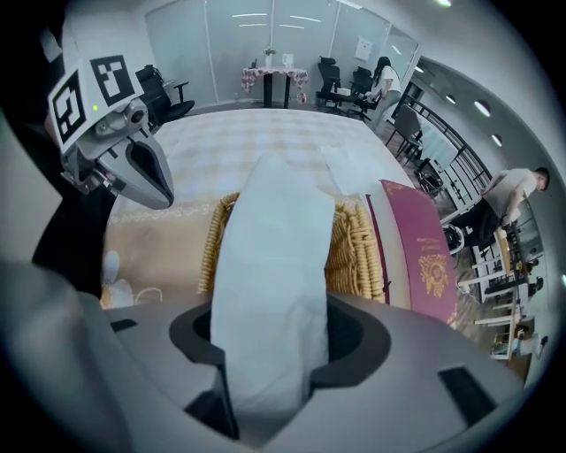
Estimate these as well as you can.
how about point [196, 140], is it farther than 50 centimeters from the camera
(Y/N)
N.
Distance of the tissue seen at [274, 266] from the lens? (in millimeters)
Its depth is about 82 millimeters.
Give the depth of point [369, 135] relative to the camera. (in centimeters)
37.0 centimeters.
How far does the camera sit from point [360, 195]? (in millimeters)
Point [360, 195] sits about 243 millimeters away.
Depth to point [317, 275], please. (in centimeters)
8.8 centimeters.
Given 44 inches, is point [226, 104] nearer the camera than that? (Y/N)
N.
